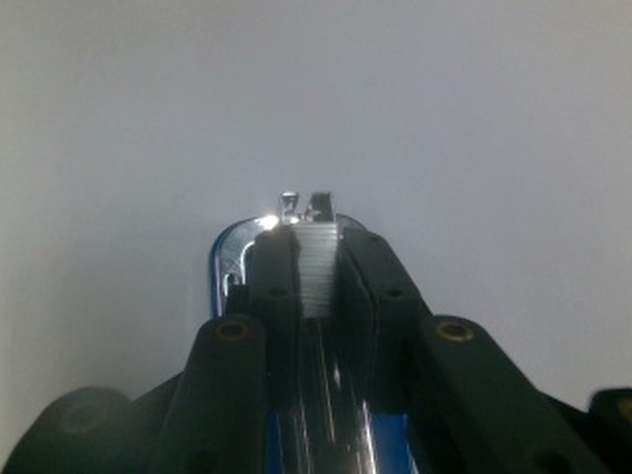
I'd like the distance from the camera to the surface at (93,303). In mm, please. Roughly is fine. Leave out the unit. 137
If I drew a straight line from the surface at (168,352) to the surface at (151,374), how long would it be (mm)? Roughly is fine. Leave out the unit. 8
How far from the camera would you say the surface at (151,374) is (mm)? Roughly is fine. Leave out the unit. 132
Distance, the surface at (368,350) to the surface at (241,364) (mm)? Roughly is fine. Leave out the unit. 26
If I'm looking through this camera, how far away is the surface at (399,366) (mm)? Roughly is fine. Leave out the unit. 78
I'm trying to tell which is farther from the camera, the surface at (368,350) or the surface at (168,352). surface at (168,352)
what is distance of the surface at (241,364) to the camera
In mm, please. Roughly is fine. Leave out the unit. 62
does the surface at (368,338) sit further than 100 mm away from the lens no
